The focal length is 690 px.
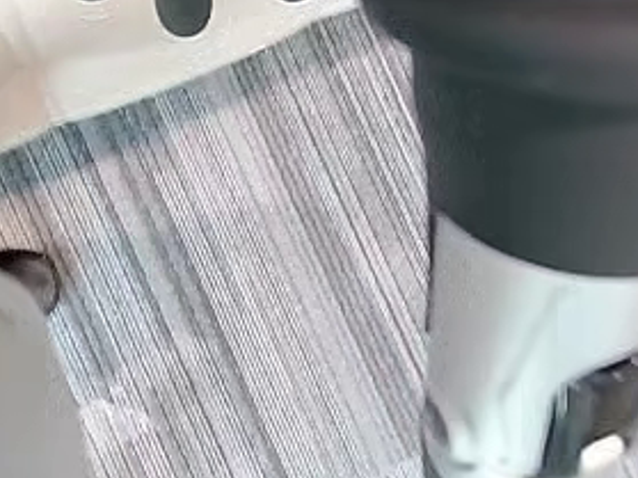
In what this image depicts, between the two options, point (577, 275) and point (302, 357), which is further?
point (302, 357)

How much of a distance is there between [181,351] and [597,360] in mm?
535

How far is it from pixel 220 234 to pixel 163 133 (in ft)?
0.317

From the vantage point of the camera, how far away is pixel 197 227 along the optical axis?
0.574 meters

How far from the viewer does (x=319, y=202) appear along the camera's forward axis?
598mm

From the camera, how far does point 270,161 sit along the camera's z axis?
1.921 feet

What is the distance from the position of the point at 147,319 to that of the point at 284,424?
5.72 inches

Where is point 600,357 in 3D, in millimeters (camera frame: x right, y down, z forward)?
(26, 10, 67)

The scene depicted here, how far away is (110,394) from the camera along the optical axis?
1.855ft

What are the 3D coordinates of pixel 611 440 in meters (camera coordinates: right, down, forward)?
(0.029, 0.020, 0.075)

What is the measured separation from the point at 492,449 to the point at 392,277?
0.543 metres

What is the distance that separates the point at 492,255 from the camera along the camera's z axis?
0.204ft

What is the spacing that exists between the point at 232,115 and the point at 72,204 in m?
0.149

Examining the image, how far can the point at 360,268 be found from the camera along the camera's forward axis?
610mm

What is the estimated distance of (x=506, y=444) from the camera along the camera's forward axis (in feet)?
0.245

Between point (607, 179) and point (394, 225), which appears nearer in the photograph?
point (607, 179)

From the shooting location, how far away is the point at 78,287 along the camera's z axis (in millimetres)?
552

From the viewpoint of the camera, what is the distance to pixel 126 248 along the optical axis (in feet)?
1.835

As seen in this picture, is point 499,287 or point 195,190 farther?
point 195,190

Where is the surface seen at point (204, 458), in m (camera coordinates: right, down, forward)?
(-0.094, 0.175, 0.589)

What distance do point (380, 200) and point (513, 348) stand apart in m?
0.546
